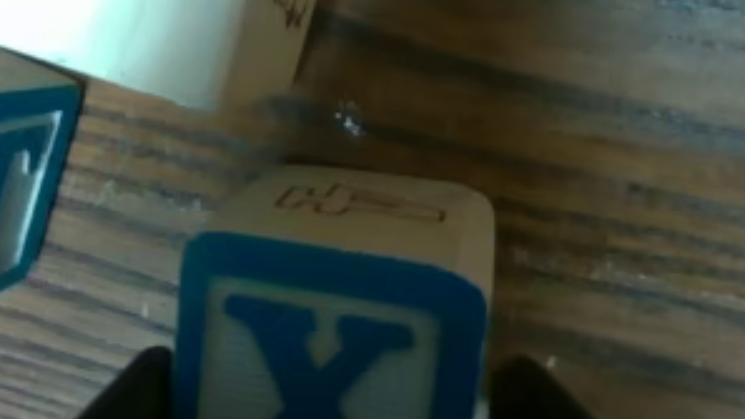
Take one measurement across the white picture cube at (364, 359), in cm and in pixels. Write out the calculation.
True span ≈ 2.9 cm
Endpoints: (179, 337), (480, 374)
Span in the image = √((480 − 179)² + (374 − 337)²) = 303 px
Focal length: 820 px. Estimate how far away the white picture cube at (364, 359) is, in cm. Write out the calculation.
Depth = focal length × true span / span in the image = 820 × 2.9 / 303 = 7.8 cm
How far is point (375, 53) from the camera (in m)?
0.104
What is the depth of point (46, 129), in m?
0.104
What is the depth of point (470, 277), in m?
0.075
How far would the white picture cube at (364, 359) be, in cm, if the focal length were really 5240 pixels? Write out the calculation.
Depth = focal length × true span / span in the image = 5240 × 2.9 / 303 = 50.2 cm
